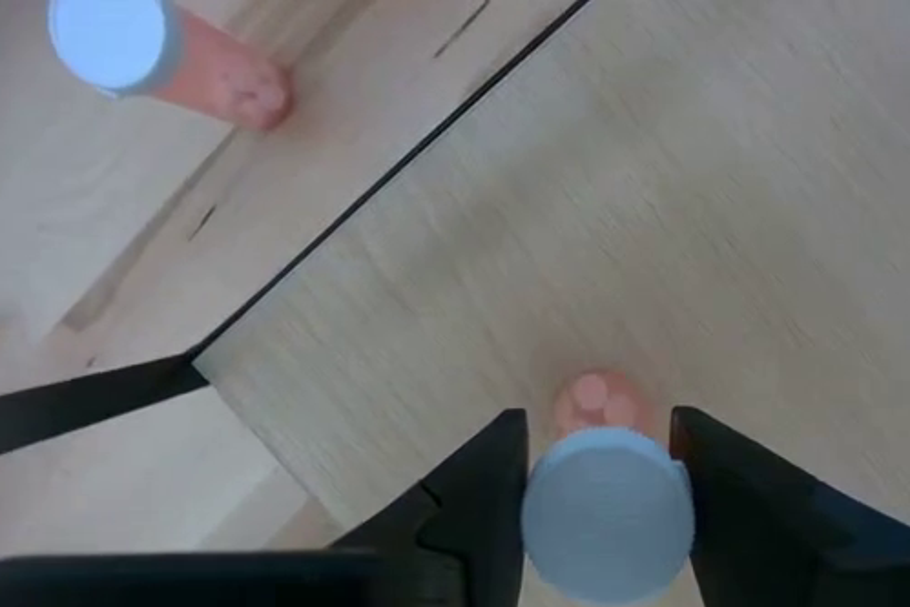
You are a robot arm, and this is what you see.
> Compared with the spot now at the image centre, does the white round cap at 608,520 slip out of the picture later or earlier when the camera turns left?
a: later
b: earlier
b
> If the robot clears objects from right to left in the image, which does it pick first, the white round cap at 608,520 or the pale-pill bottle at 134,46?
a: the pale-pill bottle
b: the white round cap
b
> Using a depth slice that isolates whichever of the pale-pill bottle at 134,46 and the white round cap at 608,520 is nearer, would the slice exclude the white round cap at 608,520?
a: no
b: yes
a
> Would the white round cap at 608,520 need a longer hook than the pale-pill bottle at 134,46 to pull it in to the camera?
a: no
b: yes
a
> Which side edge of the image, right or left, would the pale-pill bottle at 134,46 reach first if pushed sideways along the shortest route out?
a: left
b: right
a
